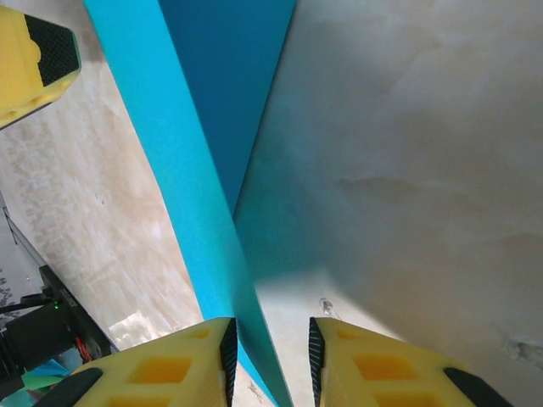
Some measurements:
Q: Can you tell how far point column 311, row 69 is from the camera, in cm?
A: approx. 8.5 cm
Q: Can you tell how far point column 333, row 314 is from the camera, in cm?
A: approx. 10.8 cm
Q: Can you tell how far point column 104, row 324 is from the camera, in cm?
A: approx. 33.6 cm
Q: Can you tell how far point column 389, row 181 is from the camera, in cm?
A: approx. 8.1 cm
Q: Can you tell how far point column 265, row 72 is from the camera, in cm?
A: approx. 9.2 cm
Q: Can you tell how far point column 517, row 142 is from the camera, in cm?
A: approx. 6.1 cm
